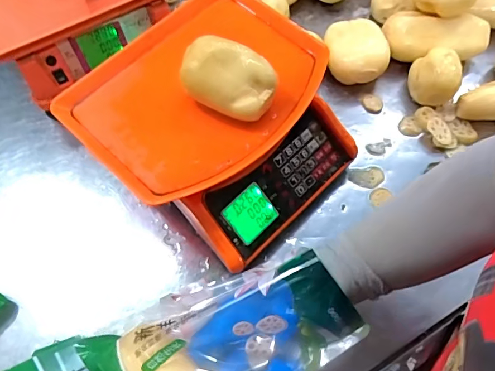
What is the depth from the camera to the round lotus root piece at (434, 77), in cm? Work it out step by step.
Opposite edges: (434, 47), (434, 108)
Actual span parallel to the image plane ≈ 8.6 cm
Span in pixels = 108 − 47 = 61 px
Focal length ≈ 410 px
Depth = focal length × actual span ÷ span in pixels = 410 × 8.6 ÷ 61 = 57.8 cm
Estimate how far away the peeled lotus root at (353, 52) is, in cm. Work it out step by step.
Opposite edges: (358, 18), (358, 85)
Actual span parallel to the image plane ≈ 10.0 cm
Span in pixels = 85 − 18 = 67 px
Depth = focal length × actual span ÷ span in pixels = 410 × 10.0 ÷ 67 = 61.2 cm
